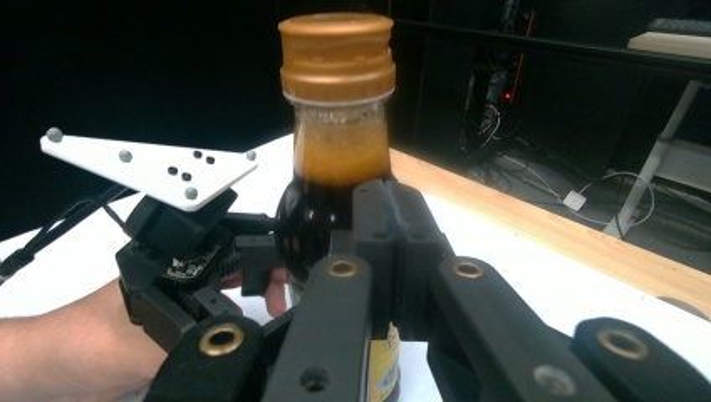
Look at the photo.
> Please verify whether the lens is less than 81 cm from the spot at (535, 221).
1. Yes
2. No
1
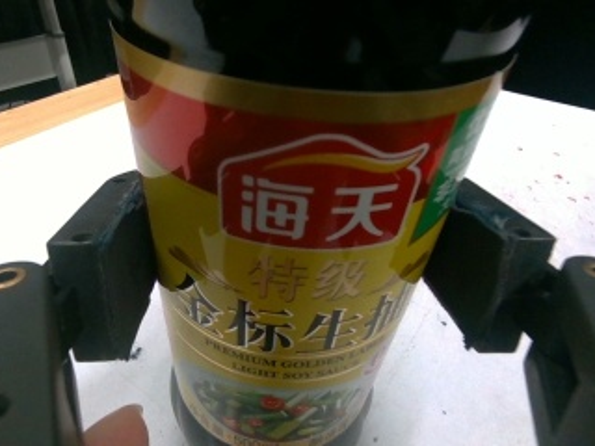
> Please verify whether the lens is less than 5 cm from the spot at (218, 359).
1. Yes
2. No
2
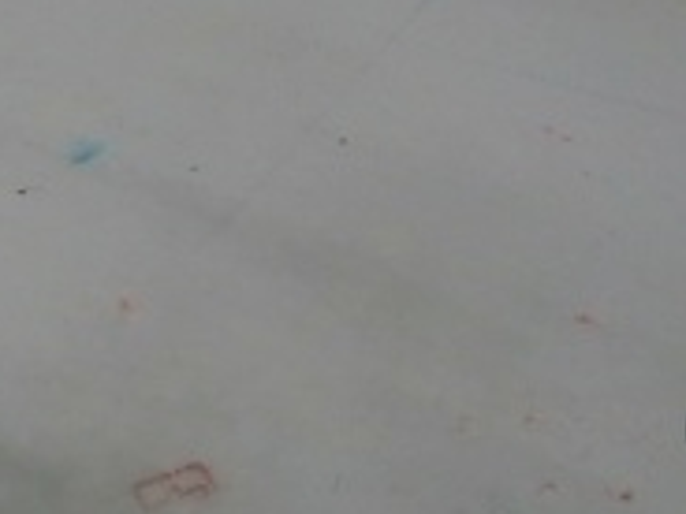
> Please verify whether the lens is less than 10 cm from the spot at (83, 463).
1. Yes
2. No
2
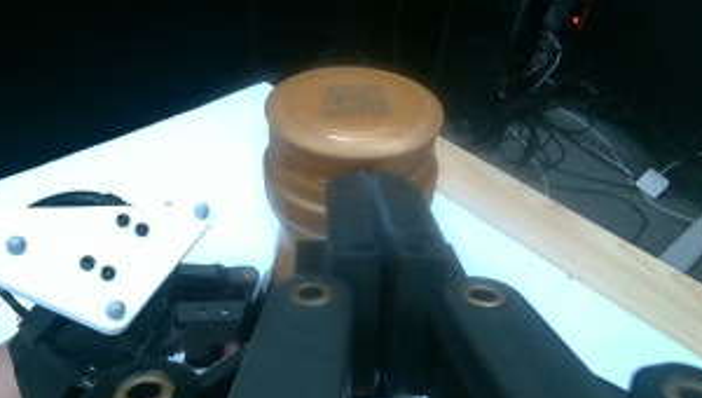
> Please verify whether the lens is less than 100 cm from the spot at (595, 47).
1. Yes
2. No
2
